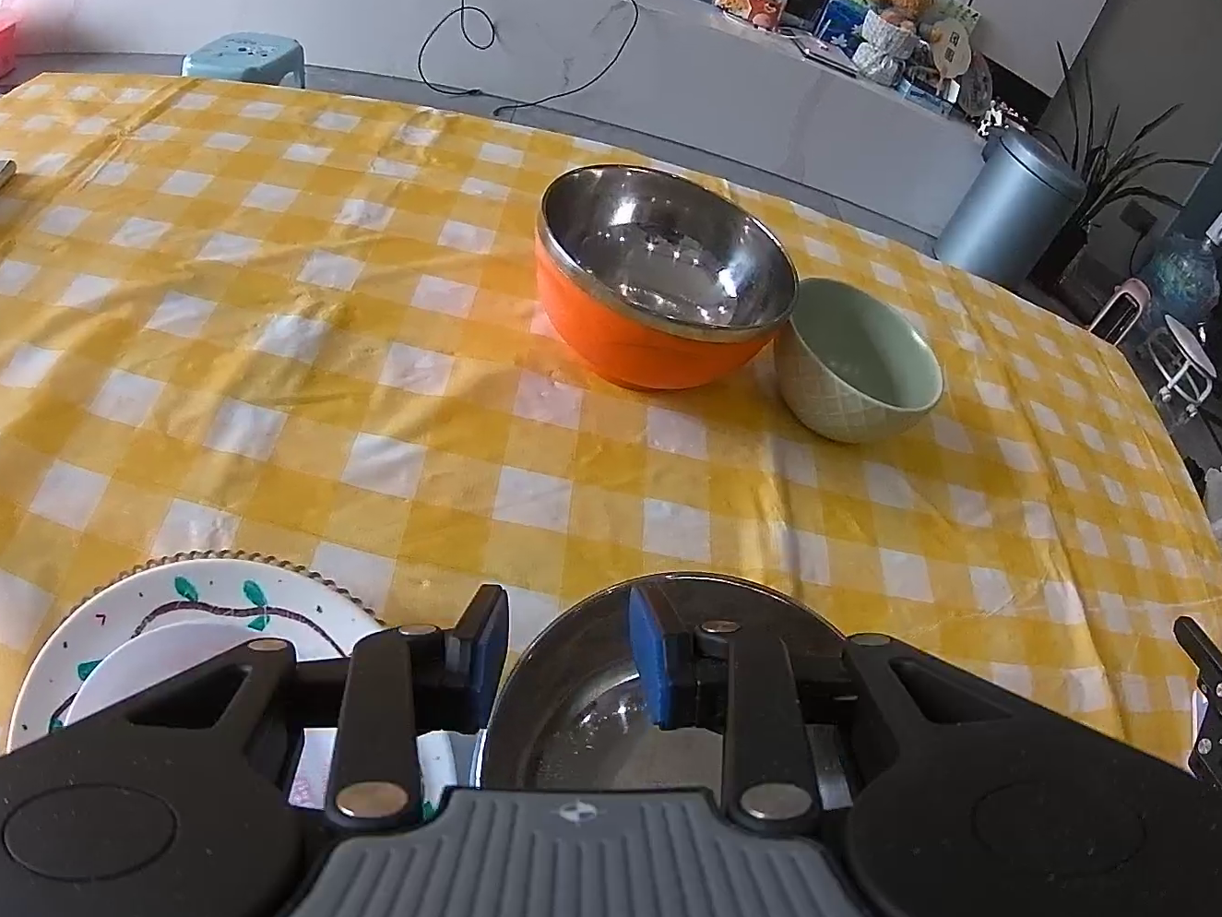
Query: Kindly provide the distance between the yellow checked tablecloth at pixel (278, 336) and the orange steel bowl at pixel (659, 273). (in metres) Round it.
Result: My estimate is 0.18 metres.
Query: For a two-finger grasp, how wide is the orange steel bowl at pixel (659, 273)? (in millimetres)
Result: I'd estimate 113 millimetres.
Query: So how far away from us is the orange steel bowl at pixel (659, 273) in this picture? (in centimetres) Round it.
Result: 33 centimetres or so.
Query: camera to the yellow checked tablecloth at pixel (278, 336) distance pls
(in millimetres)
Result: Estimated at 294 millimetres.
